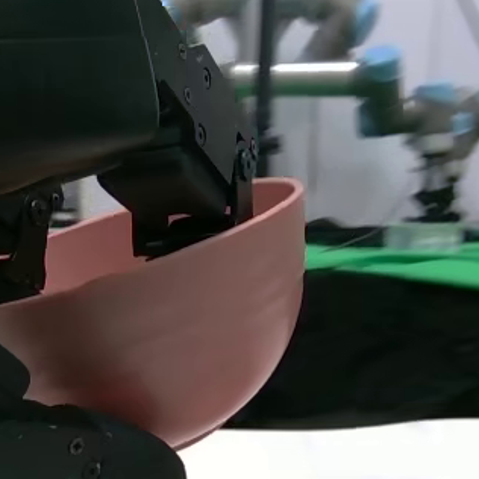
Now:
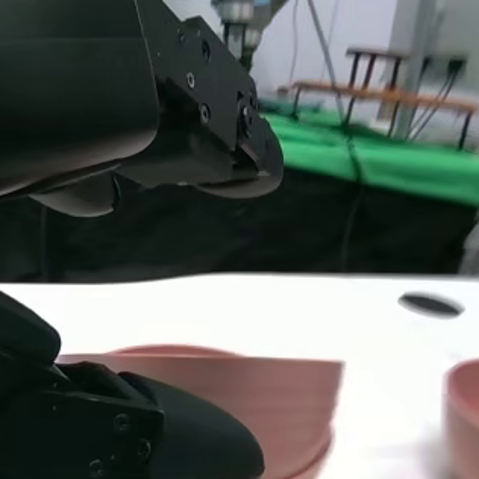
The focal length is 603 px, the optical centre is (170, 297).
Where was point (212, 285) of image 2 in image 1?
[442, 434]
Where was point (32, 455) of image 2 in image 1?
on the gripper
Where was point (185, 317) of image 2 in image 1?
[412, 473]
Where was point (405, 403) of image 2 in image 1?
out of view
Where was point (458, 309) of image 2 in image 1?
out of view
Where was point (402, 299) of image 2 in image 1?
out of view
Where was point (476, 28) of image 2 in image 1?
out of view
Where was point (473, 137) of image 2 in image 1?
out of view
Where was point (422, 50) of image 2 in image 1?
out of view
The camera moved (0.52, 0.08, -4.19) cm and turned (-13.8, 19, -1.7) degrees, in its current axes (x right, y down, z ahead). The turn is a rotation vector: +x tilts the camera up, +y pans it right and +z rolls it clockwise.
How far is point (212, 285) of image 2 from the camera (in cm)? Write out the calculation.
In image 1: (442, 434)
Lens distortion: small
Without the rotation = (442, 434) rotated by (13.8, -19, 1.7) degrees = (220, 285)
Shift in x = 220 - 212 = 8 px, too small to triangulate
Depth: about 57.8 cm
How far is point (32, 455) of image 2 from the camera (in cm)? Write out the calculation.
In image 1: it moves with the camera, so can't triangulate
Depth: about 10.0 cm
